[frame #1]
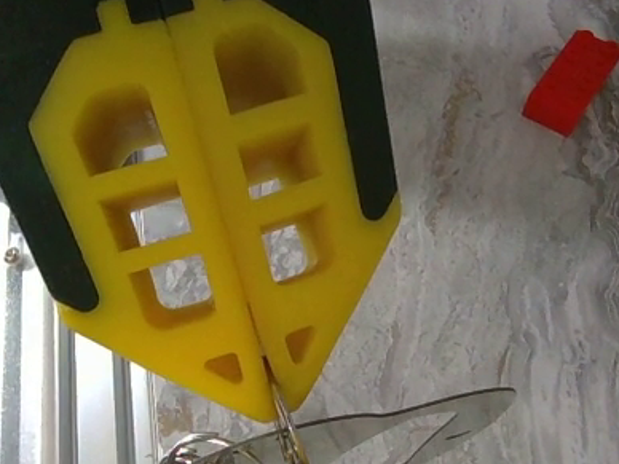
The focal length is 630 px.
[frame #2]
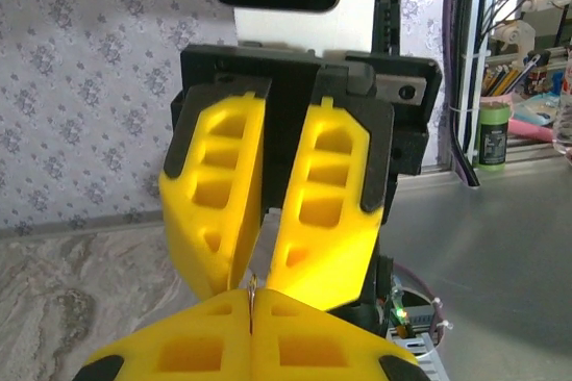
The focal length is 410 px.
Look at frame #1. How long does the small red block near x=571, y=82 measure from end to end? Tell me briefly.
It's 6.5cm long.
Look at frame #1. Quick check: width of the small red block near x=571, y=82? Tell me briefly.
About 3.3cm across.
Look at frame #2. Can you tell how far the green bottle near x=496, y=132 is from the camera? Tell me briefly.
65.8cm from the camera.
